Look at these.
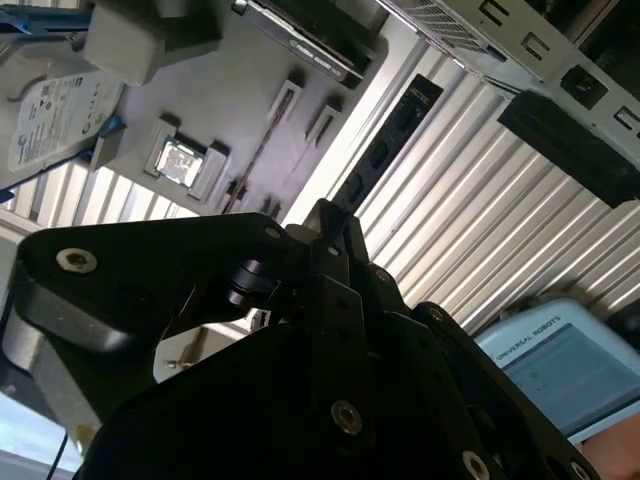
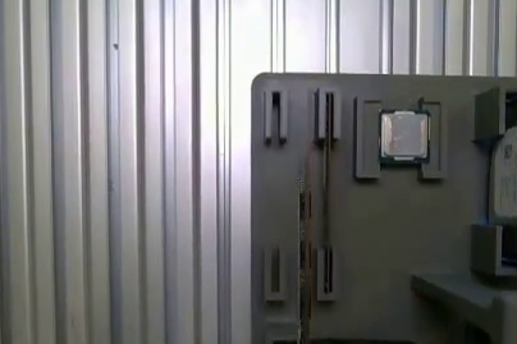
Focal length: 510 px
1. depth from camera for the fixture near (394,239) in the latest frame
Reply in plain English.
Measured from the camera, the fixture near (394,239) in the latest frame is 35.9cm away.
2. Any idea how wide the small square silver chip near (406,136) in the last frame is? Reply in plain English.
Measured across, the small square silver chip near (406,136) in the last frame comes to 3.3cm.
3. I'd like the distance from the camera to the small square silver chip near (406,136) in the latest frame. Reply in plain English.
Along the camera's viewing axis, the small square silver chip near (406,136) in the latest frame is 34.5cm out.
